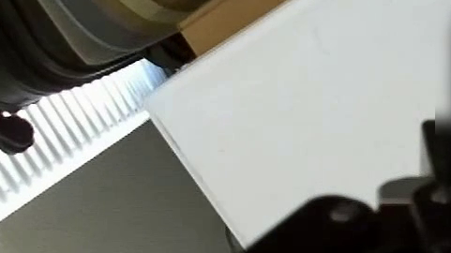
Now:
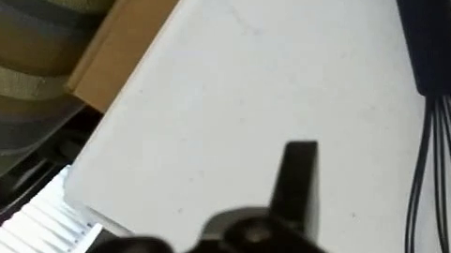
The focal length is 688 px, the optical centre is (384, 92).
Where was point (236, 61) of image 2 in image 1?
[303, 65]
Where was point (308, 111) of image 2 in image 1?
[338, 122]
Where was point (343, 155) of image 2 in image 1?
[351, 163]
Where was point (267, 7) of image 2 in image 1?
[340, 38]
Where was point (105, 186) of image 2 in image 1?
[176, 110]
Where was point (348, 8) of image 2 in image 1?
[396, 63]
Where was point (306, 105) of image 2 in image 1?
[339, 116]
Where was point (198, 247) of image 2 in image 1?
on the gripper
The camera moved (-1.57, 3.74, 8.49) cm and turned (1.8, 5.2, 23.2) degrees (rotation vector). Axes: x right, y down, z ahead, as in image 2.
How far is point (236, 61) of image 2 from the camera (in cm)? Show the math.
Same point in image 1: (303, 65)
Lens distortion: small
Without the rotation = (303, 65) rotated by (-1.8, -5.2, -23.2) degrees = (241, 133)
Disparity in y = 133 - 61 = 72 px
Pixels from centre = 133 - 92 = 41 px
Depth = (focal length · move down - pixels from centre · move ahead) / disparity = (688 · 3.74 - 41 · 8.49) / 72 = (2573.12 - 348.09) / 72 = 2225.03 / 72 = 30.9 cm
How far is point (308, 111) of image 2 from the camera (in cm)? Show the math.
Same point in image 1: (338, 122)
Lens distortion: small
Without the rotation = (338, 122) rotated by (-1.8, -5.2, -23.2) degrees = (296, 172)
Disparity in y = 172 - 111 = 61 px
Pixels from centre = 172 - 92 = 80 px
Depth = (focal length · move down - pixels from centre · move ahead) / disparity = (688 · 3.74 - 80 · 8.49) / 61 = (2573.12 - 679.2) / 61 = 1893.92 / 61 = 31.0 cm
